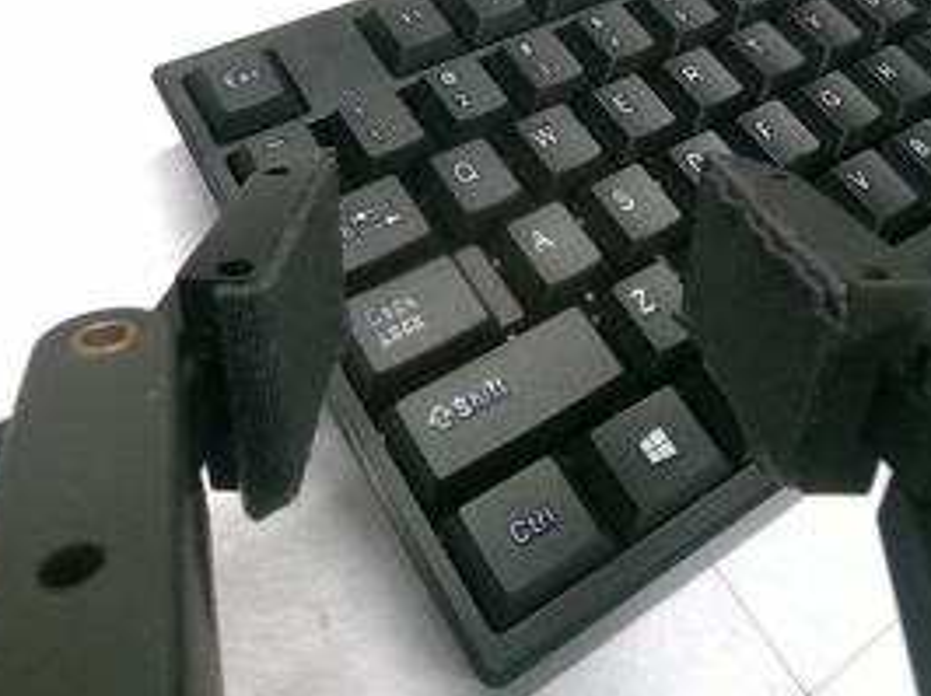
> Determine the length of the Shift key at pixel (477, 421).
3.9 cm
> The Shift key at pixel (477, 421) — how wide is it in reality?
1.8 cm
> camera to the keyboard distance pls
17.9 cm
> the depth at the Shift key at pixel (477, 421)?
11.8 cm
